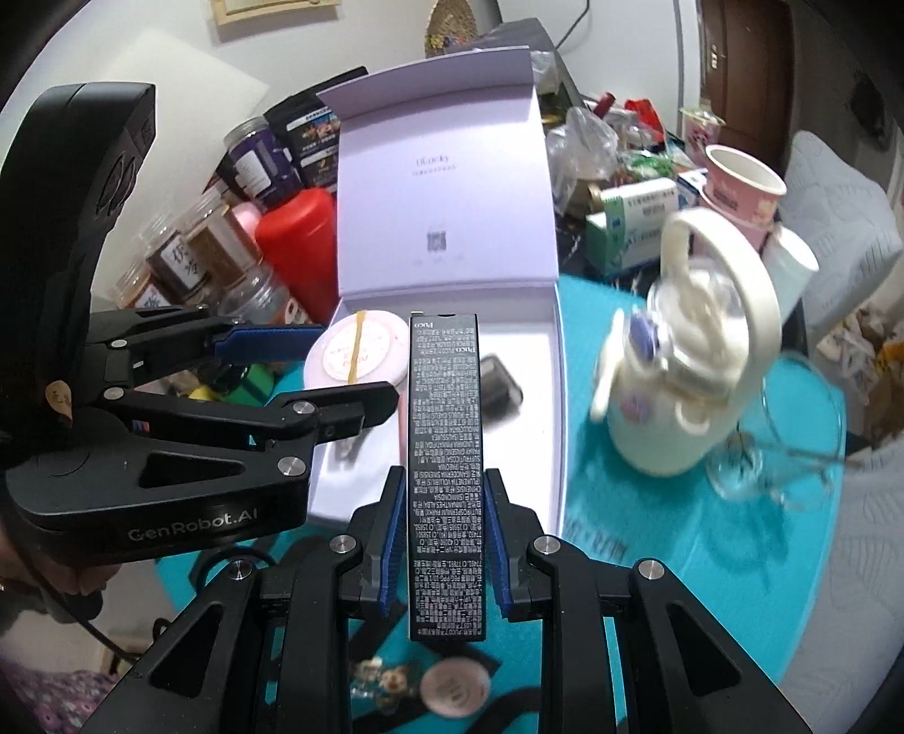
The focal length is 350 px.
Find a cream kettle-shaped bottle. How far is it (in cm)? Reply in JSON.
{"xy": [695, 367], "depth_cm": 13.8}
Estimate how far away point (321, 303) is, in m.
0.381
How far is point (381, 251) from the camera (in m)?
0.326
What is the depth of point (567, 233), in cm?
41.7
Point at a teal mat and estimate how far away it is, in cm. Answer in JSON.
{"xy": [706, 564], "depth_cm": 18.8}
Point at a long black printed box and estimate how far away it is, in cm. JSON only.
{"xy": [446, 451], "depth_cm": 11.1}
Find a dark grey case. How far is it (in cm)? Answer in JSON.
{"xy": [500, 387], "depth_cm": 27.2}
